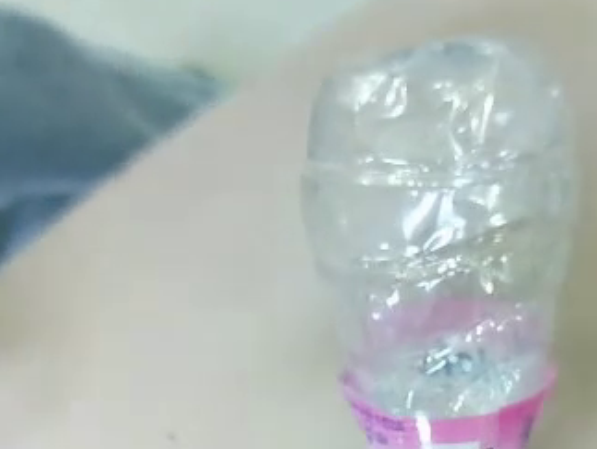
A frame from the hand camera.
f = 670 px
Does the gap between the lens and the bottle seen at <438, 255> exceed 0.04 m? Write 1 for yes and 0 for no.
1

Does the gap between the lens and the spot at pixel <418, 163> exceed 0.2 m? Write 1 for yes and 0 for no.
0

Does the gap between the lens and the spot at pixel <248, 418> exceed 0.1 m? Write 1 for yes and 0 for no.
1

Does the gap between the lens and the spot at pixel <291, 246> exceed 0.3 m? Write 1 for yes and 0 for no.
0

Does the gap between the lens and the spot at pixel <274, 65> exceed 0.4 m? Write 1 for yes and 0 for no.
0

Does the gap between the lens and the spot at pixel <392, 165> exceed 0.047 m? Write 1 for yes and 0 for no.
1

